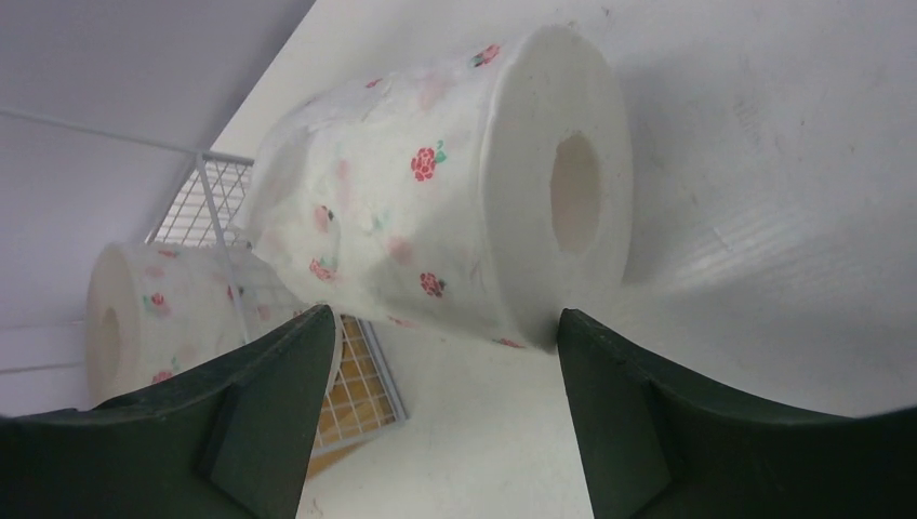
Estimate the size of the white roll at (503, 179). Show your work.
True size ~ 13.8 cm
Endpoints: (269, 136), (630, 203)
Size in pixels = sqrt((630 - 269)**2 + (203 - 136)**2) = 367 px
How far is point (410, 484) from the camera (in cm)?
28.0
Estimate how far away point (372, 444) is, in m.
0.30
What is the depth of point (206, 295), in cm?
24.3
